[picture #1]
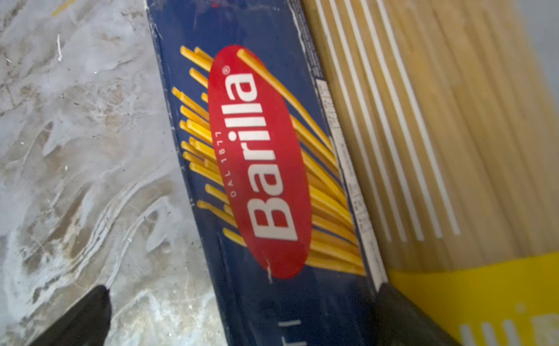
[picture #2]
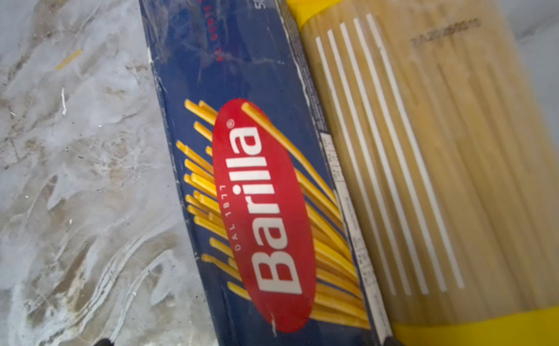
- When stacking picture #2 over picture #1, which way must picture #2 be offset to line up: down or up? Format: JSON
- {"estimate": "up"}
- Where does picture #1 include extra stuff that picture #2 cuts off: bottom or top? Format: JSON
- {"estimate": "bottom"}
